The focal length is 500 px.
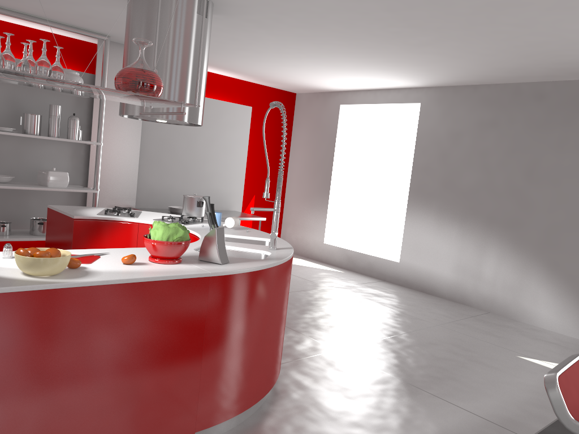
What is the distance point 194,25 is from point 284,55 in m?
1.90

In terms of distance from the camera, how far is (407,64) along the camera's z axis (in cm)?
527

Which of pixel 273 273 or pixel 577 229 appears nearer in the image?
pixel 273 273

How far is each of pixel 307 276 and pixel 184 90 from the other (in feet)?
11.5

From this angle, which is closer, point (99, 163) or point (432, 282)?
point (99, 163)

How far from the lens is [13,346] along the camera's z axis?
1.80 meters

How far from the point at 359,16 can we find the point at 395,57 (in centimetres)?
129

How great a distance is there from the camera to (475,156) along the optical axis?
19.4ft

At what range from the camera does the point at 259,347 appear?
269 cm

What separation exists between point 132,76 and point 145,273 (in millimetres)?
857

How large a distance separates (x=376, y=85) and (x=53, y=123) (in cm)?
396

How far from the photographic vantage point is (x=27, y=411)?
1862mm

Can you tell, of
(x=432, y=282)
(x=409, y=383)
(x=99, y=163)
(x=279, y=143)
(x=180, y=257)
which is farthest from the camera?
(x=279, y=143)

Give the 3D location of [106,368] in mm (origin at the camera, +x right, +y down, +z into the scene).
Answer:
(-749, 617, 2046)

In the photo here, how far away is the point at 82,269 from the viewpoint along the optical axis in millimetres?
2117

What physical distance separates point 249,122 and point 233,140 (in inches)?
15.2

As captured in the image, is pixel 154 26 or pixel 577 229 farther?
pixel 577 229

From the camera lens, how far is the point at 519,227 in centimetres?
551

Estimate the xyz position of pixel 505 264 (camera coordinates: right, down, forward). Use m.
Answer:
(2.42, 0.53, 5.63)

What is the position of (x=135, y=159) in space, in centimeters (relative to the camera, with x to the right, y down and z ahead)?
(-188, -70, 613)

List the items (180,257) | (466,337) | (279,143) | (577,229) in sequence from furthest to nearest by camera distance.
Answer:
1. (279,143)
2. (577,229)
3. (466,337)
4. (180,257)

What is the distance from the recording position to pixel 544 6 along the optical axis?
3.22 metres

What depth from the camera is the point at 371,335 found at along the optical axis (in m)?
4.44
